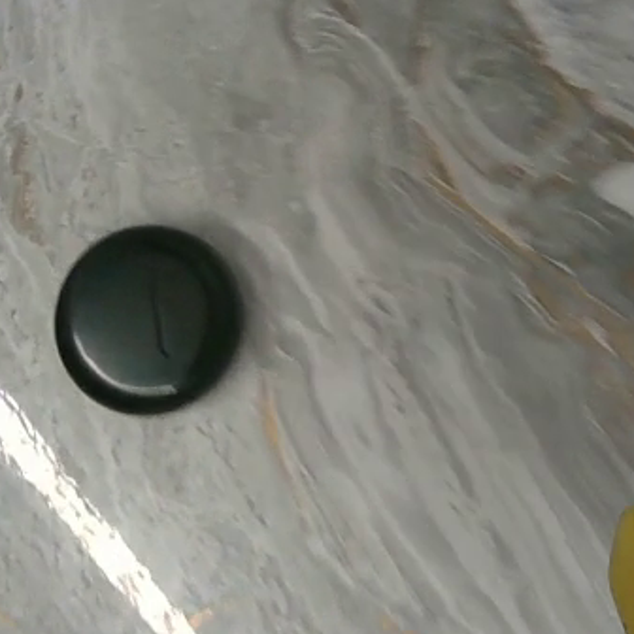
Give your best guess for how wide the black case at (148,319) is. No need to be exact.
around 47 mm
